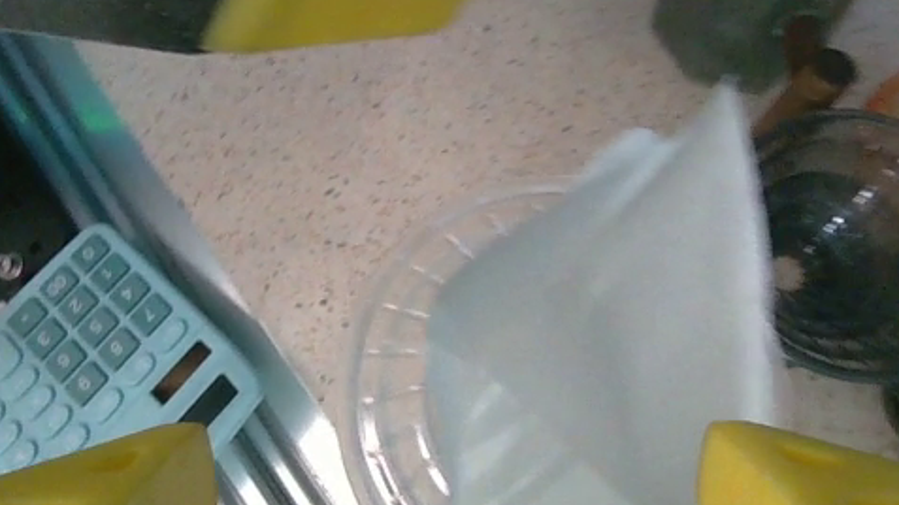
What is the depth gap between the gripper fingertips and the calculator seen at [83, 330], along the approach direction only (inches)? About 8.8 inches.
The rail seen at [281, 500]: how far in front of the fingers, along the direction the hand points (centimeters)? About 18.1 centimeters.
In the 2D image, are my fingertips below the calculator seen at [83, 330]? Yes.
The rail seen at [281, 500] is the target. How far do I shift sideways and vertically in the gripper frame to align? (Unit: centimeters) Left: 8.0 centimeters / down: 21.9 centimeters.
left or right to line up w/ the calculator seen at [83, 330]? Left.
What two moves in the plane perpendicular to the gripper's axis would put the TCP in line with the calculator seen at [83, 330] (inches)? Left: 7.1 inches / down: 6.0 inches.
